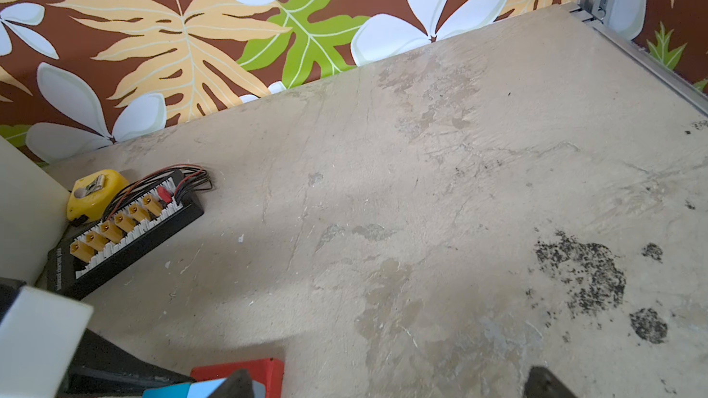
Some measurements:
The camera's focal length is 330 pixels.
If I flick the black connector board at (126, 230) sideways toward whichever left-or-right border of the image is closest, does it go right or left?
left
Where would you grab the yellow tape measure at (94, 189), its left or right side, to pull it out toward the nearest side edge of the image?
left
